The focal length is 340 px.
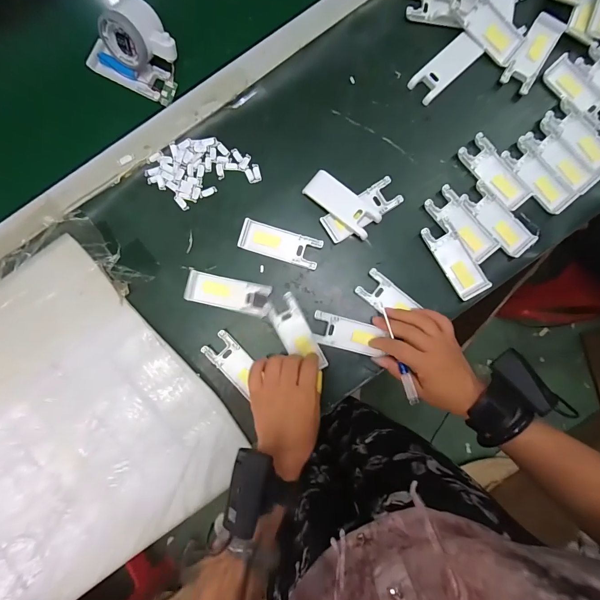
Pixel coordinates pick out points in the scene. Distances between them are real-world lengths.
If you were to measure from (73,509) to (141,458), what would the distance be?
110mm

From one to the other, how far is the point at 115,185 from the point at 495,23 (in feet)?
1.761

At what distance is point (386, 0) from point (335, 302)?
400 mm

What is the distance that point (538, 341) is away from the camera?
45.91 inches

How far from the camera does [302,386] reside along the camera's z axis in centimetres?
37.4

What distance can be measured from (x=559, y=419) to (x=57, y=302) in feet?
4.631

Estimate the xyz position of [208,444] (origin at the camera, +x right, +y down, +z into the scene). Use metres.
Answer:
(-0.117, 0.184, 0.431)

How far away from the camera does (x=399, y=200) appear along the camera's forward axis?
1.432 ft

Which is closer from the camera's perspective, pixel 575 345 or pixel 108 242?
pixel 108 242

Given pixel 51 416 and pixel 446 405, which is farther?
pixel 51 416

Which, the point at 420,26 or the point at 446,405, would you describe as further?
the point at 420,26

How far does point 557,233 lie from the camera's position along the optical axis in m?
0.429

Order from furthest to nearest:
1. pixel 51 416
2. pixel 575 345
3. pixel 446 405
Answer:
1. pixel 575 345
2. pixel 51 416
3. pixel 446 405

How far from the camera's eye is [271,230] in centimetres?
44.2

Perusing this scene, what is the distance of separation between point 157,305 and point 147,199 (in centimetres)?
14.1

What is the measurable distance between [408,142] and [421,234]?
0.128 meters

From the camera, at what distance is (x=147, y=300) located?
0.439m

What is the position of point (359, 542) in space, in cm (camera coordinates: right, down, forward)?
(6.1, 24.8, 34.7)

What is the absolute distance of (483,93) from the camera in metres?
0.449

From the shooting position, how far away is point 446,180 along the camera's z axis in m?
0.441

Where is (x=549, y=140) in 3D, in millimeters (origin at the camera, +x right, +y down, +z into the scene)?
(328, -210, 440)

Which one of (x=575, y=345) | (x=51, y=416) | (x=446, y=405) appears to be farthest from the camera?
(x=575, y=345)

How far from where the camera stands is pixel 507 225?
1.432ft
